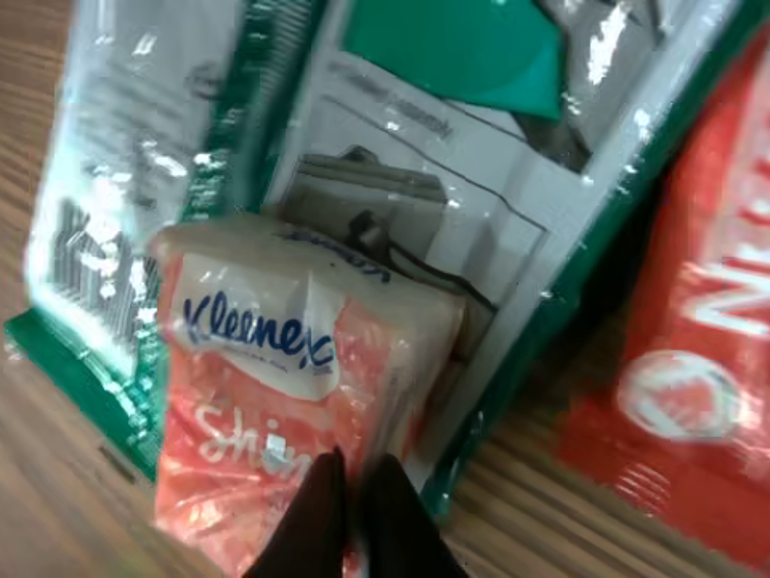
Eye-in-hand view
[request] How much up-down offset separates the red Nescafe sachet located at (748, 305) from the TCP's approach line in the tool frame?
A. 40 millimeters up
B. 40 millimeters down
[reply] A. 40 millimeters up
[request] In the wrist camera image, what side-to-side and up-down translation aligns the tool tip with the orange Kleenex tissue pack located at (283, 386)? No need to be exact.
[reply] 12 millimeters to the left; 19 millimeters up
[request] Which side would I find the red Nescafe sachet located at (748, 305) on relative to my fingers, left or right?
A. left
B. right
[reply] B. right
